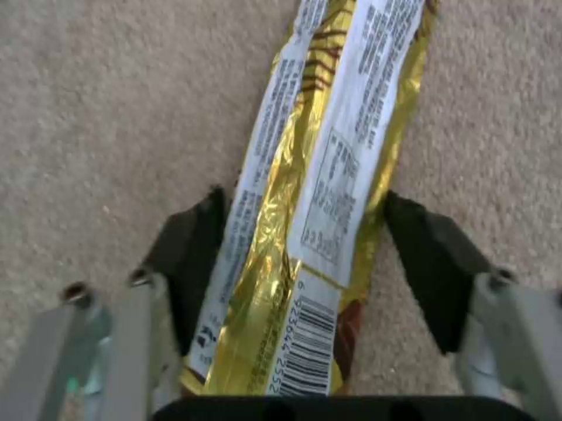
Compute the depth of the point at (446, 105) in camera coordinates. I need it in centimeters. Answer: 13.9 centimeters.
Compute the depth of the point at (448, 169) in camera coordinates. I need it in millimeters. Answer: 136 millimeters.
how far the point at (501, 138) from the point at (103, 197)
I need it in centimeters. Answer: 18.8 centimeters.
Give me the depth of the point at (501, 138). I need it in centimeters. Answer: 13.5 centimeters.
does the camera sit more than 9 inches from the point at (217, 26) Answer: No.
